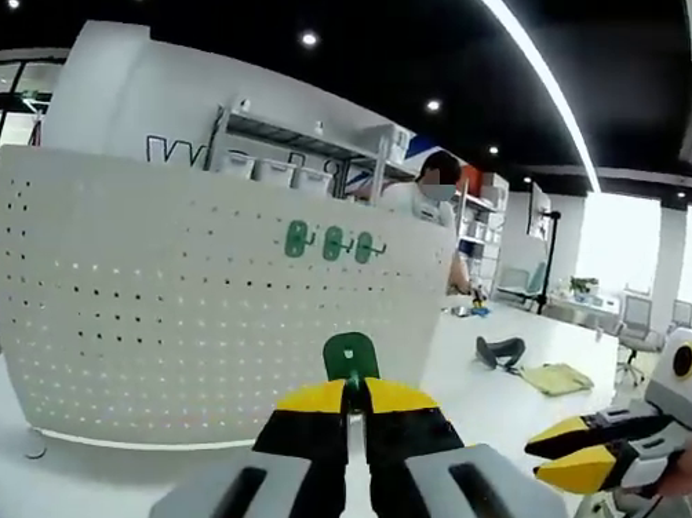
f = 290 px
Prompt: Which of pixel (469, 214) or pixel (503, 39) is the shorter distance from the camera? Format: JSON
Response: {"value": "pixel (503, 39)"}

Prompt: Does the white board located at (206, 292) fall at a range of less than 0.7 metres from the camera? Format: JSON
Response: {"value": true}

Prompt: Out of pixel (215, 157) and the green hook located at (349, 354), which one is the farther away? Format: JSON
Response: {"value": "pixel (215, 157)"}

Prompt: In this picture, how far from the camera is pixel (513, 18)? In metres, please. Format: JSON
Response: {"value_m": 1.13}

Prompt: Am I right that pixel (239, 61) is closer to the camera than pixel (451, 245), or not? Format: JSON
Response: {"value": false}

